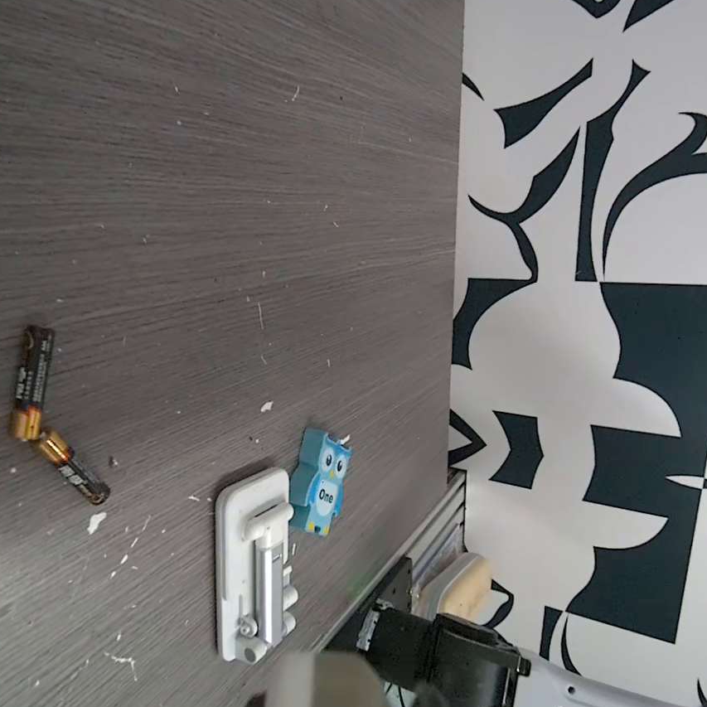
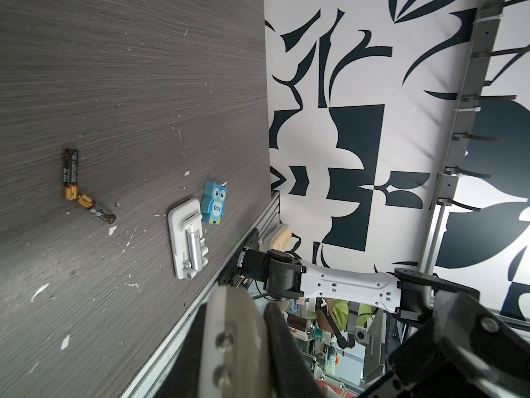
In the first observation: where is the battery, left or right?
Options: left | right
left
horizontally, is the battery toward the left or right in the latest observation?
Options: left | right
left
